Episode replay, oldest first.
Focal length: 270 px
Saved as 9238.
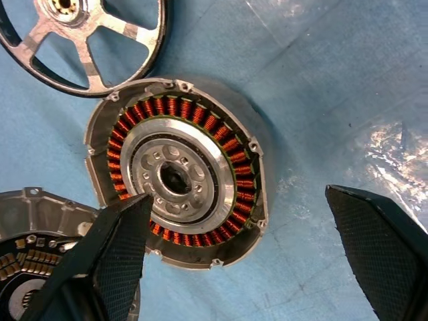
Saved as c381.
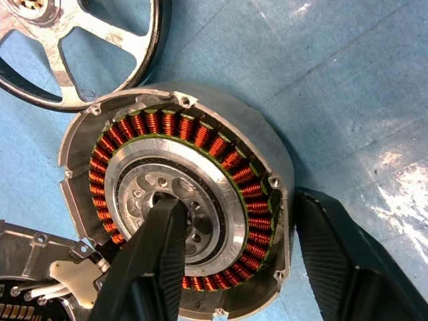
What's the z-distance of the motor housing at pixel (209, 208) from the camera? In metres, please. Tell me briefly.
It's about 0.096 m away.
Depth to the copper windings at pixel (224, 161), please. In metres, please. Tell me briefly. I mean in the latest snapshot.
Approximately 0.089 m.
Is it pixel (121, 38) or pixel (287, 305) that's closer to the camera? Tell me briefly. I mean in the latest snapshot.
Pixel (121, 38) is nearer the lens.
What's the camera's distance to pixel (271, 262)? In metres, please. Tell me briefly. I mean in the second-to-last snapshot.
0.172 m, roughly.
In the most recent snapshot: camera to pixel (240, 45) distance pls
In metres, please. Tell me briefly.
Depth: 0.097 m.
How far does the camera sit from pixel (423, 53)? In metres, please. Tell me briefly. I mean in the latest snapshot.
Somewhere near 0.077 m.
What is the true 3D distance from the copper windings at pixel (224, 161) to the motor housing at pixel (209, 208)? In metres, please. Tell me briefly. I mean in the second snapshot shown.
Straight line: 0.019 m.
